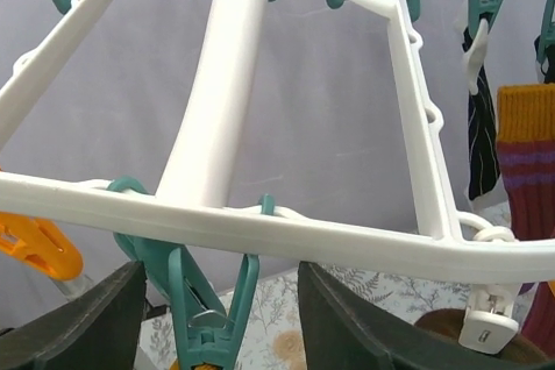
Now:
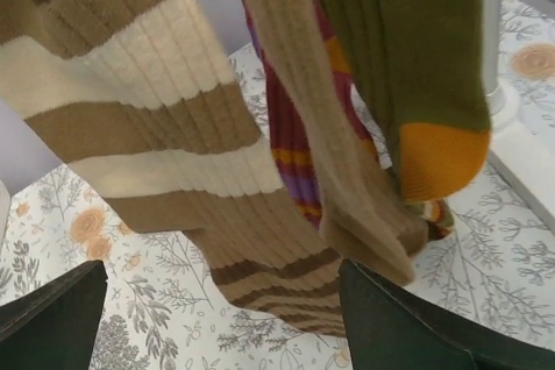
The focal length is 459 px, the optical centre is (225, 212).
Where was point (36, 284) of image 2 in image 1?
out of view
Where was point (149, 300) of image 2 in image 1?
out of view
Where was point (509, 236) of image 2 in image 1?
out of view
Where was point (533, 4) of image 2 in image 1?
out of view
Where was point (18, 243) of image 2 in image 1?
hidden
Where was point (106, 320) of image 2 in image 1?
out of view
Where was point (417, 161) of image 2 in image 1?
out of view
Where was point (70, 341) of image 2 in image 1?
on the gripper
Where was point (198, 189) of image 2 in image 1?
out of view
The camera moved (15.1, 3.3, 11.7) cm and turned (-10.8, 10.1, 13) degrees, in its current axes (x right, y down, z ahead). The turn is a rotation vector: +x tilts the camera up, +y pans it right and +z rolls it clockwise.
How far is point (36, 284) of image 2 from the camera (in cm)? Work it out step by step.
Same point in image 1: out of view, so can't triangulate
Depth ≈ 48.6 cm
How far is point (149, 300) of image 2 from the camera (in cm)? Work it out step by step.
Same point in image 1: out of view, so can't triangulate
Depth ≈ 41.6 cm
